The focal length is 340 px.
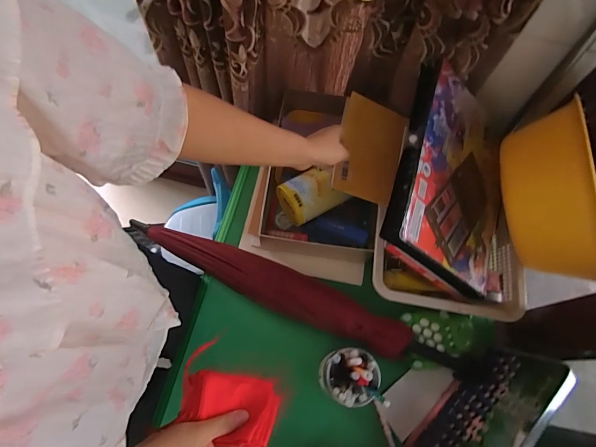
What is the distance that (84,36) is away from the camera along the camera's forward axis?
235 mm

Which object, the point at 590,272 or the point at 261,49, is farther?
the point at 261,49

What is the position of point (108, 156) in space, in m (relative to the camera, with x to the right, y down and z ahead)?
(-0.144, -0.051, 0.263)

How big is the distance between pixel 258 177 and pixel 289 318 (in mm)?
289

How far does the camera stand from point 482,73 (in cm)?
58.8

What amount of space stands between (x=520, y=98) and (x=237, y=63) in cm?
52.5

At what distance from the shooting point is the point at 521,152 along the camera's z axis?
1.940ft

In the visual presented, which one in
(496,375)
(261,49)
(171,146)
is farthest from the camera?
(261,49)

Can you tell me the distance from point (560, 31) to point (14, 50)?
2.331 ft

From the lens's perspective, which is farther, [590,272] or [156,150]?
[590,272]

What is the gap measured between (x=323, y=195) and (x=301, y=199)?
43mm

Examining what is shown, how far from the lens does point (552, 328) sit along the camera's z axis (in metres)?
0.535

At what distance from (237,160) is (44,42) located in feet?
0.806

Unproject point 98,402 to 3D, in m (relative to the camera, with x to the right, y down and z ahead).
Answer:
(-0.144, 0.130, 0.251)

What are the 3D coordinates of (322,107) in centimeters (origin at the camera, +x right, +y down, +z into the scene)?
(5.7, -26.9, 78.9)

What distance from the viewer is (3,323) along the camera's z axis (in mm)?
144

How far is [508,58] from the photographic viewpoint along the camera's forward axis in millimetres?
603

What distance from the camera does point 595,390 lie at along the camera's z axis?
3.859ft

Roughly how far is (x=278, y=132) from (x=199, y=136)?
0.349 ft

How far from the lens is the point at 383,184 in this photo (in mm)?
643

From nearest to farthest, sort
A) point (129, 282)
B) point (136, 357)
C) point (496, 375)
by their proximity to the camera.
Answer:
point (129, 282) < point (136, 357) < point (496, 375)

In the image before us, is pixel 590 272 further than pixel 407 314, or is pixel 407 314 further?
pixel 407 314

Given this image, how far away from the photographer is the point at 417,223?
487 mm
